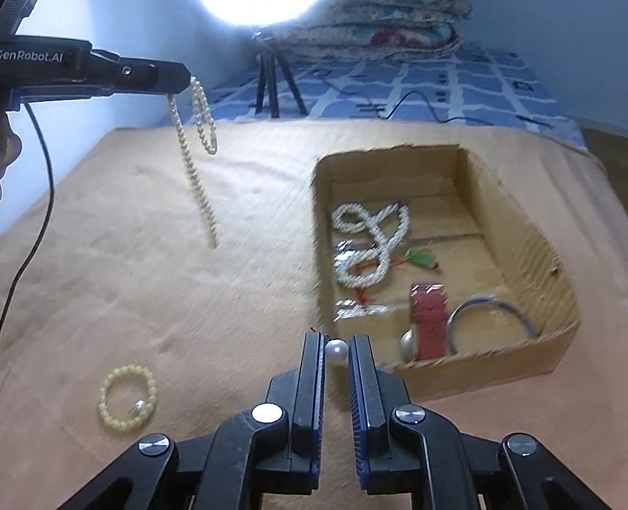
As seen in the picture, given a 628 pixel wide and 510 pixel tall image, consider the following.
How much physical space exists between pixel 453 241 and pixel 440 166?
0.10m

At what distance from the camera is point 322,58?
1.11 metres

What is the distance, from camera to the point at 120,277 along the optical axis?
376mm

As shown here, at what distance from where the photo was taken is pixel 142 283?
1.192ft

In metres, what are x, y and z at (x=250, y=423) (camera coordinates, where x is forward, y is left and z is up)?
(0.075, 0.014, -0.038)

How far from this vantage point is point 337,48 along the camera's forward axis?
1075 millimetres

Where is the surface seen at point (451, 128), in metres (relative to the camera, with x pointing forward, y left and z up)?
(0.552, -0.228, 0.210)

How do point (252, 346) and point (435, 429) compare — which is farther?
point (252, 346)

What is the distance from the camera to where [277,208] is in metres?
0.43

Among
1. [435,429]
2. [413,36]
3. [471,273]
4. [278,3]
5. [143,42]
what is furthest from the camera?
[413,36]

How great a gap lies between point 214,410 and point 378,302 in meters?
0.16

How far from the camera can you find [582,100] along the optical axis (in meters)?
1.25

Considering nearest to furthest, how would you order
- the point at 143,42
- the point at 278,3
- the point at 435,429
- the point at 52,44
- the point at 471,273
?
the point at 435,429 < the point at 52,44 < the point at 471,273 < the point at 278,3 < the point at 143,42

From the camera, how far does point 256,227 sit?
412mm

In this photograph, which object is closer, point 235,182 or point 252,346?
point 252,346

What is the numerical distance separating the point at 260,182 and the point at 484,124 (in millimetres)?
429

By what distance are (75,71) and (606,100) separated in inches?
76.29

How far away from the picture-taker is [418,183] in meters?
0.41

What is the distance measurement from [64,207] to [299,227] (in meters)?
0.45

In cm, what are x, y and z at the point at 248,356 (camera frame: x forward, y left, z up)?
(28.1, 5.2, -8.1)

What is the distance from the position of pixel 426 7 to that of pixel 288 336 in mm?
1061

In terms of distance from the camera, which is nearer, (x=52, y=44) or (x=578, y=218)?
(x=52, y=44)

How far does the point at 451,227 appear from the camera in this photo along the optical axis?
1.179 feet
